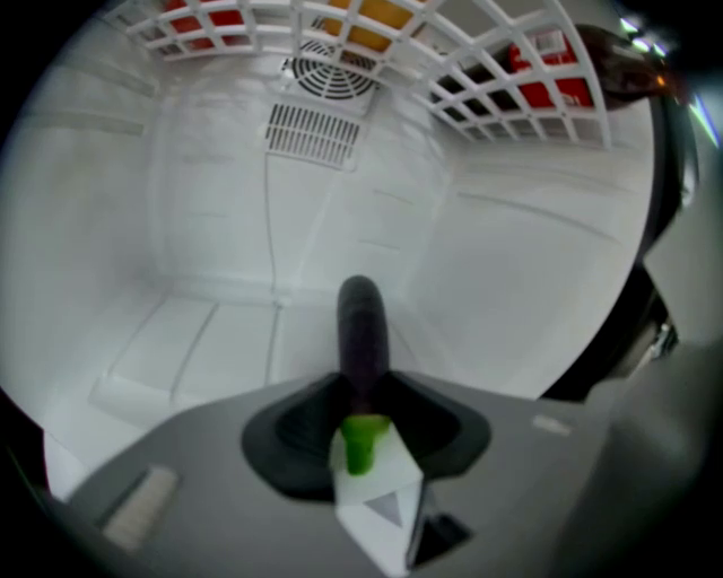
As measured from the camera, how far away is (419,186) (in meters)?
0.180

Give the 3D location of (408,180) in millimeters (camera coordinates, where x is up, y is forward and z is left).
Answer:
(125, 173, -52)

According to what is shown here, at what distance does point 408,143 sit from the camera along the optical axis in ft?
0.500

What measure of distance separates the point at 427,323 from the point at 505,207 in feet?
0.525

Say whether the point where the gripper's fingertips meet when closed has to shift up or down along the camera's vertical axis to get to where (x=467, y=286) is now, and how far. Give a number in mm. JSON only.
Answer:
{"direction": "up", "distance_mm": 56}

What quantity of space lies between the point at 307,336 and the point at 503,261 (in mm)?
199

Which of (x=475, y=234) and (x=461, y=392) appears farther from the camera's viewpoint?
(x=475, y=234)

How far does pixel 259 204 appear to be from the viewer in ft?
0.477

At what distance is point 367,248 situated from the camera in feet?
0.665

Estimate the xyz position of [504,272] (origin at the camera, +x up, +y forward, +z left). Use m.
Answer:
(0.014, 0.128, -0.128)

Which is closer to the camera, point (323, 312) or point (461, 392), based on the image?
point (461, 392)

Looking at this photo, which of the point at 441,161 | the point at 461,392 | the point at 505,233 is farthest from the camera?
the point at 441,161

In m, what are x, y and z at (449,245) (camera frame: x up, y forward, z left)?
(0.052, 0.191, -0.105)

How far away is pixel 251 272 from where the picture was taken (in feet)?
0.570

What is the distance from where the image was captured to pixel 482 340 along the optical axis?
0.462ft

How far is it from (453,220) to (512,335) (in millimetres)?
142

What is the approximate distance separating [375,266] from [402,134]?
16.0cm

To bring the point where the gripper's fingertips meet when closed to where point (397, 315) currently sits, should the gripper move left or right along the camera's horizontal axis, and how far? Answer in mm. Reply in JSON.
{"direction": "right", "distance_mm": 37}

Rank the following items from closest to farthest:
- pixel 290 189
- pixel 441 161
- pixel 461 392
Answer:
pixel 461 392 → pixel 290 189 → pixel 441 161

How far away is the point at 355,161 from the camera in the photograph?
152 mm

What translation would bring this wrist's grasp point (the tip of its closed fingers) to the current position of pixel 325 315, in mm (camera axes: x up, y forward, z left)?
(22, 82, 51)

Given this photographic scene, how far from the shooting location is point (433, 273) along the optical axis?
21.3cm

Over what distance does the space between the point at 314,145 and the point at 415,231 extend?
0.498 ft

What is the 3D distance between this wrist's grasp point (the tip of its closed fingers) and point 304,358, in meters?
0.066

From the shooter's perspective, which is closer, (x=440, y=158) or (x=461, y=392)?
(x=461, y=392)

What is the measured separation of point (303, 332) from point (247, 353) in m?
0.056

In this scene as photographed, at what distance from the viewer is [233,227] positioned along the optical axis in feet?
0.479
